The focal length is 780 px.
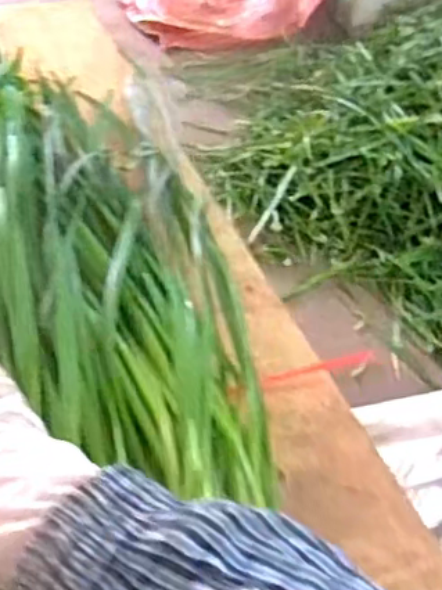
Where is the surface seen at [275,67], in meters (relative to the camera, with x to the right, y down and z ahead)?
(0.103, -0.454, 1.573)

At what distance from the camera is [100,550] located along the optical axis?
0.777ft

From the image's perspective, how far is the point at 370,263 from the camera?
125.7 cm

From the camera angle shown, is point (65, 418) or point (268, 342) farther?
point (268, 342)

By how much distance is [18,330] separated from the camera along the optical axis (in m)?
0.34

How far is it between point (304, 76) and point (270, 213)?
0.41m

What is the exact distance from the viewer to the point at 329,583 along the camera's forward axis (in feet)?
0.80

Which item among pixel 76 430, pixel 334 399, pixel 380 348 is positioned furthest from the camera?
pixel 380 348

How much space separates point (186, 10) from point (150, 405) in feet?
5.04

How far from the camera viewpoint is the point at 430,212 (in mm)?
1268

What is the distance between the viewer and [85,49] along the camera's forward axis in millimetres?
627

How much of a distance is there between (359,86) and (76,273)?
44.97 inches

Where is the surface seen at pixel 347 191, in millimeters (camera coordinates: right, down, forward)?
(198, -166, 1289)

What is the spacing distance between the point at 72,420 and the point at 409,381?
0.86m

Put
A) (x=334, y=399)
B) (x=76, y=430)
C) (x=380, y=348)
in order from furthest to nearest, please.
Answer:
(x=380, y=348)
(x=334, y=399)
(x=76, y=430)

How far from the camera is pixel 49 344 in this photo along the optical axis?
347 millimetres

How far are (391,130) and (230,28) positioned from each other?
1.680 feet

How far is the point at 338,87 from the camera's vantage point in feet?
4.79

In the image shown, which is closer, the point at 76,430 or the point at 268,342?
the point at 76,430

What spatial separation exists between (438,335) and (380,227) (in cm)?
19.9

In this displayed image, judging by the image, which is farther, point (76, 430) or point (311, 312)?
point (311, 312)

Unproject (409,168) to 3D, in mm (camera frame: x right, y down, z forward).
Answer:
(292, -200, 1277)

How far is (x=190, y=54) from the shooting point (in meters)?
1.57
